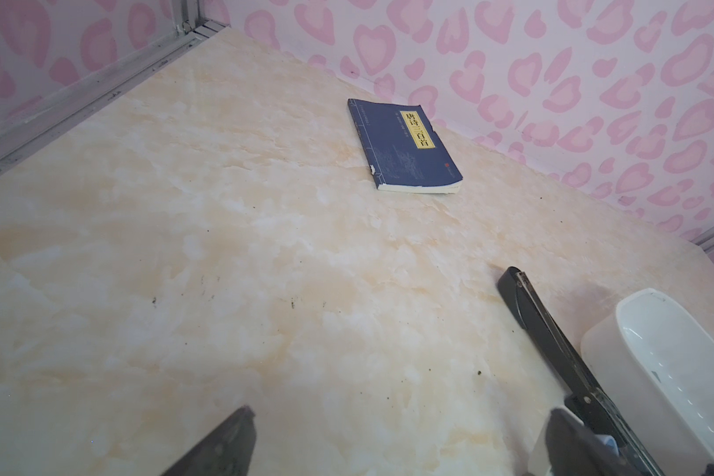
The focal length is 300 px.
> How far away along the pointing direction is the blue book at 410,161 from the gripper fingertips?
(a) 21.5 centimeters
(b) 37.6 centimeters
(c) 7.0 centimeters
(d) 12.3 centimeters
(b)
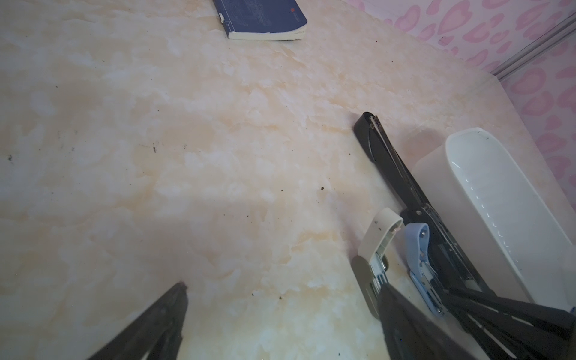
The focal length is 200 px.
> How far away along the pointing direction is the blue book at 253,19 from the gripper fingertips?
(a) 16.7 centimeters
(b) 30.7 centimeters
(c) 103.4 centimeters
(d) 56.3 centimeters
(b)
